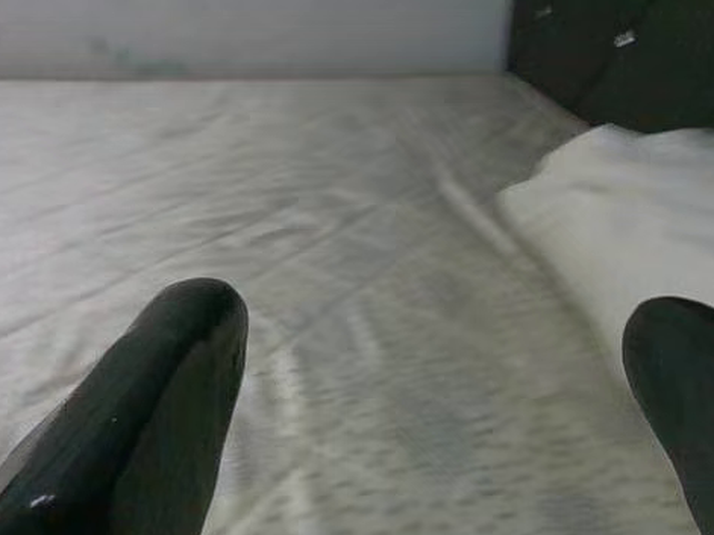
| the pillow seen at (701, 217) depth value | 46 cm |
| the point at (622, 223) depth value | 51 cm |
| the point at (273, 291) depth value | 62 cm |
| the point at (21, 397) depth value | 49 cm |
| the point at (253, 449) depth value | 45 cm |
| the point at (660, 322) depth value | 9 cm |
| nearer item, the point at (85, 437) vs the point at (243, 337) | The point at (85, 437) |
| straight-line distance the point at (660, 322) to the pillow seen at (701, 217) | 43 cm |
